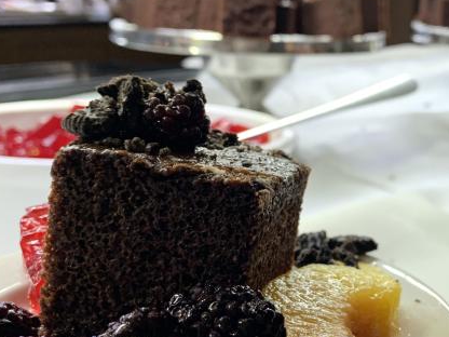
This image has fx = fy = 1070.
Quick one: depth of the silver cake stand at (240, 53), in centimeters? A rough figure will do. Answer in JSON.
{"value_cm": 103}
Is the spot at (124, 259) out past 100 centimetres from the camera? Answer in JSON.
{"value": false}
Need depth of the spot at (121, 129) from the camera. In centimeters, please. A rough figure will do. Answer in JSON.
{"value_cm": 59}
